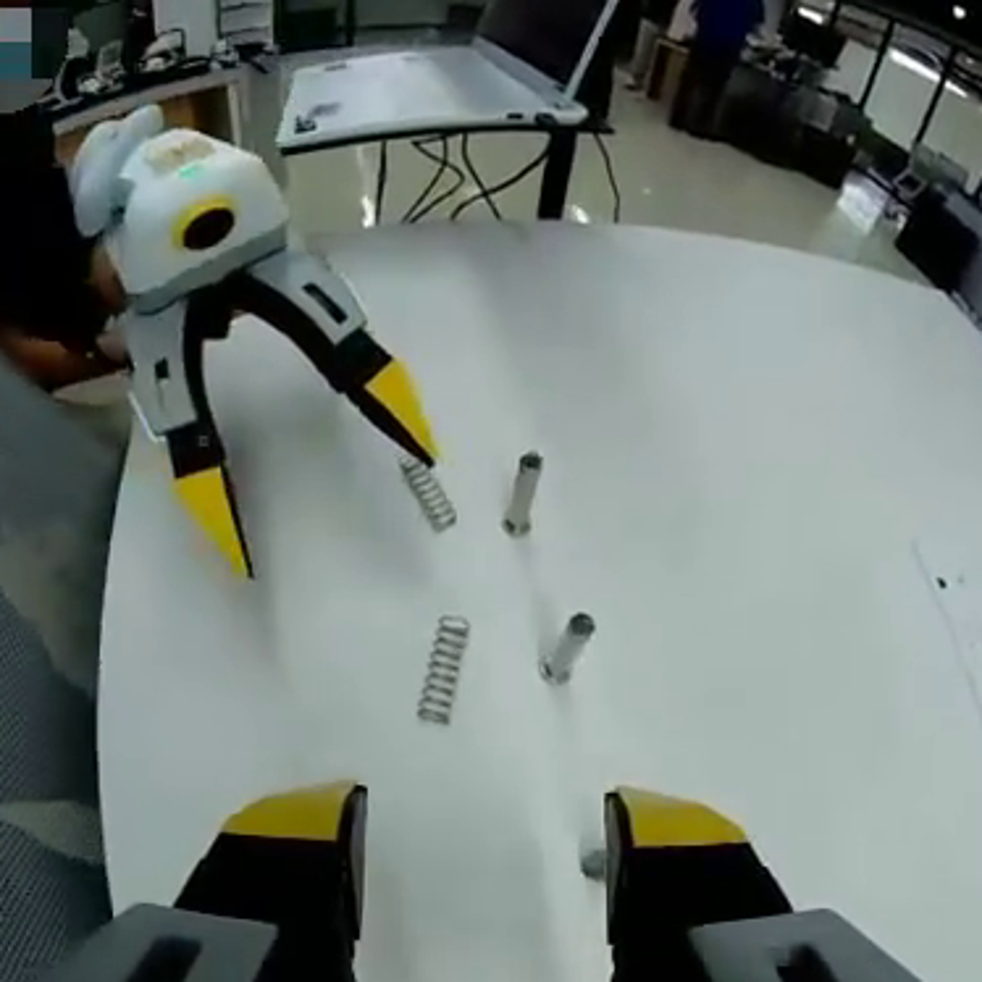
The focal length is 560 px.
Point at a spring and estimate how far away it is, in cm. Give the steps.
Pixel: (437, 699)
Edge pixels: (432, 719), (455, 617)
Apparent size = √((455 − 432)² + (719 − 617)²) = 105 px
Actual size ≈ 5.4 cm
Depth = focal length × actual size ÷ apparent size = 560 × 5.4 ÷ 105 = 28.8 cm
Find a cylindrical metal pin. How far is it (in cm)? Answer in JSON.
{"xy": [518, 521], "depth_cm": 30.9}
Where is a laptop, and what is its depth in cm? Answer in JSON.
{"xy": [374, 95], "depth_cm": 39.2}
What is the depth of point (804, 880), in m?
0.221
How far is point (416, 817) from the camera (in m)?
0.234
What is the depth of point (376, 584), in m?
0.294
